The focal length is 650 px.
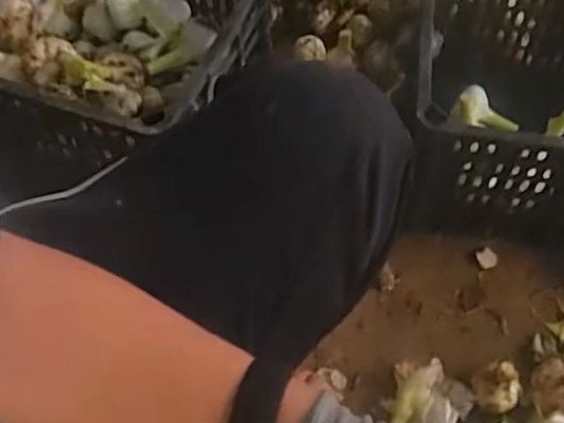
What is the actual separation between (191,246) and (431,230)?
0.51 metres

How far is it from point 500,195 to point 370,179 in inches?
16.97

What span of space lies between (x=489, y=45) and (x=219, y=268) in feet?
2.28

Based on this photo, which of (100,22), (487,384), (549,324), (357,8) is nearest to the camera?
(487,384)

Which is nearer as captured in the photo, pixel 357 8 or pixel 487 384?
pixel 487 384

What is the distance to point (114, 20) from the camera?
2.845 ft

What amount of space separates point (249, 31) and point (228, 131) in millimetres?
459

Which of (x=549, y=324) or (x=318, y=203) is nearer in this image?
(x=318, y=203)

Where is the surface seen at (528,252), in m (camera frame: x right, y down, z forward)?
(0.323, 0.054, 0.828)

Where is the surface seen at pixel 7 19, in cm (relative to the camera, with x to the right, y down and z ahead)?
(-33.8, -24.0, 85.2)

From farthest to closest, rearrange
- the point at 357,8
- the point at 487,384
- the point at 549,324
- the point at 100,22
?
the point at 357,8, the point at 100,22, the point at 549,324, the point at 487,384

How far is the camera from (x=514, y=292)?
79.9 cm

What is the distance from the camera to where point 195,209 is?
39.4cm

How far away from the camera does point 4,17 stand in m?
0.86

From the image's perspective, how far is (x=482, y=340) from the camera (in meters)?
0.78

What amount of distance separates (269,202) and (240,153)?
0.03 meters

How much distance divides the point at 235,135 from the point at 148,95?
44.0 centimetres

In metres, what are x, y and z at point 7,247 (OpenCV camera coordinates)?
(-0.135, 0.017, 0.345)

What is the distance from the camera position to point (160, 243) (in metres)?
0.40

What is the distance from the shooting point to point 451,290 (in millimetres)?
813

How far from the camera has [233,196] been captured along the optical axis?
39.5 centimetres

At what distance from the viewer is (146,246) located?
0.40 meters

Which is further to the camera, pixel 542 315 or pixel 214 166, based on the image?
pixel 542 315
